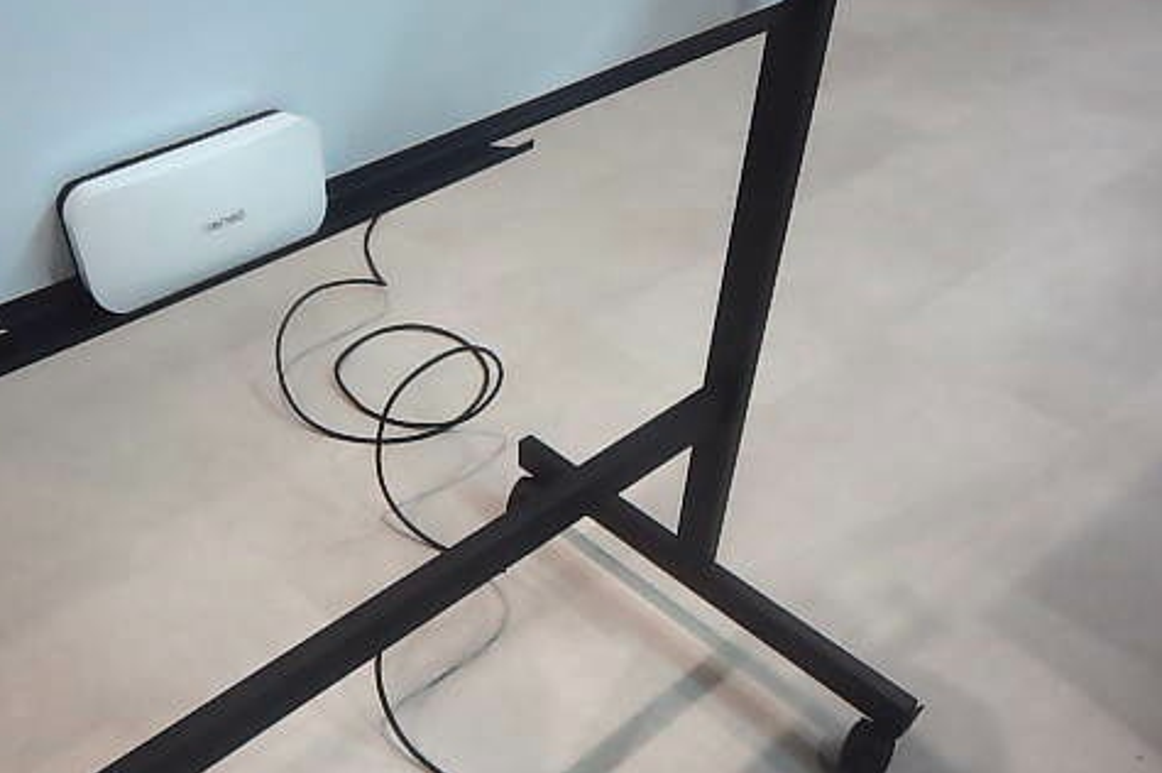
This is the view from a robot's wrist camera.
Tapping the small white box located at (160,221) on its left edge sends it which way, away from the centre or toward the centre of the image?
toward the centre
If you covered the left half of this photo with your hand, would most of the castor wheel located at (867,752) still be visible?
yes
